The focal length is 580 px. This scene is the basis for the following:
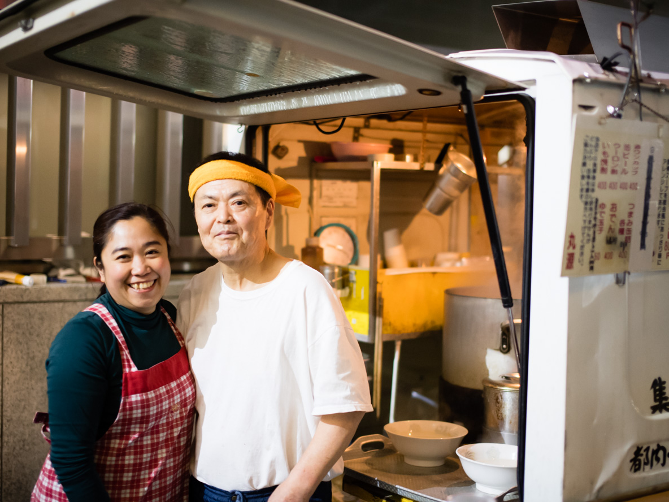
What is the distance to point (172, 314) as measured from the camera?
1914 mm

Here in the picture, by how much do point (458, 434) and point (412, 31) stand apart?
2526 millimetres

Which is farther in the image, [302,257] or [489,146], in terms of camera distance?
[489,146]

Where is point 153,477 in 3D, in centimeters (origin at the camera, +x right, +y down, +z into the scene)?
(-52, 65, 165)

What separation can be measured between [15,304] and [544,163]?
210cm

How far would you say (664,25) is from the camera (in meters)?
1.87

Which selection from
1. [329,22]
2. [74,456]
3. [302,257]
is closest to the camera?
[329,22]

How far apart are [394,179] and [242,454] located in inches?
106

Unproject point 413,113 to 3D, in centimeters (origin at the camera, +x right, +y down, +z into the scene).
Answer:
(53, -91, 383)

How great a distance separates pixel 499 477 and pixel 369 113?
1.22 metres

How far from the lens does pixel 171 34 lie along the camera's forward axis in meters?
1.31

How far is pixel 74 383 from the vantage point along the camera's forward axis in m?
1.50

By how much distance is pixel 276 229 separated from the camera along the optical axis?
334 centimetres

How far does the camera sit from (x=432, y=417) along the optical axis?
3.97 m

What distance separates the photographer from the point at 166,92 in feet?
6.41

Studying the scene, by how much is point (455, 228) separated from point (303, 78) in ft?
9.47

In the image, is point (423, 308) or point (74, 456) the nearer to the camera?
point (74, 456)

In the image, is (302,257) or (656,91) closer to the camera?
(656,91)

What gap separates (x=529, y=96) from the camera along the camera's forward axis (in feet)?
5.12

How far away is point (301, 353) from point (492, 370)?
115 cm

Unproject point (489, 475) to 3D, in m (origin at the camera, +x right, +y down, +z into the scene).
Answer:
(0.47, 0.68, 1.74)

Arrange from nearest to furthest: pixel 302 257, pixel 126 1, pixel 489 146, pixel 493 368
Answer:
pixel 126 1
pixel 493 368
pixel 302 257
pixel 489 146

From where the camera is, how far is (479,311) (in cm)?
247
